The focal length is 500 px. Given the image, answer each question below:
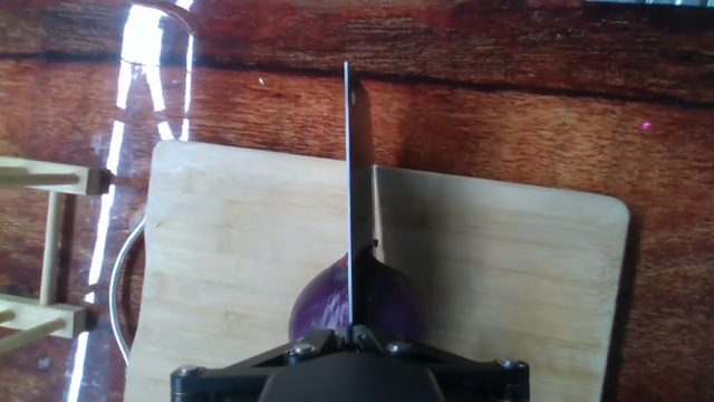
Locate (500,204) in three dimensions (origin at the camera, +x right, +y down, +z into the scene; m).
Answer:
(0.094, 0.005, 0.340)

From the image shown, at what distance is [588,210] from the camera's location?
33.2cm

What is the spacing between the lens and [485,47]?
0.357 metres

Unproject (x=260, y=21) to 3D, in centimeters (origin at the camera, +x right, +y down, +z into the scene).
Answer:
(-7.5, -13.1, 37.9)

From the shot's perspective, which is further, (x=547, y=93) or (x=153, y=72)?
(x=153, y=72)

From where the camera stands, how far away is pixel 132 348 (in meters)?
0.379

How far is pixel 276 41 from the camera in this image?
37.8 centimetres

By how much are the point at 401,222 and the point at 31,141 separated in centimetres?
30.4

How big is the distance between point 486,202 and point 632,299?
120 mm

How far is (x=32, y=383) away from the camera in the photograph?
410 millimetres

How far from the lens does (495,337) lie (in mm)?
342

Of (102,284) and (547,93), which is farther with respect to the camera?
(102,284)

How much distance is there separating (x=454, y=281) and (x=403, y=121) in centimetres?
12.0

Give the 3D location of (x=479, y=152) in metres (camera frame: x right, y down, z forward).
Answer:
(0.084, -0.032, 0.358)

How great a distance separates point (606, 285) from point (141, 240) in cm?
33.7

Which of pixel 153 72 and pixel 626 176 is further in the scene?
pixel 153 72

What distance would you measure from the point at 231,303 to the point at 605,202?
266mm

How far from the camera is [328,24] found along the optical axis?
372 mm

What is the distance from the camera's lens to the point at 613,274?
33.0 centimetres

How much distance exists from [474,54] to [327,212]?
15.3 centimetres

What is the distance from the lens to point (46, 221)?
0.406 meters
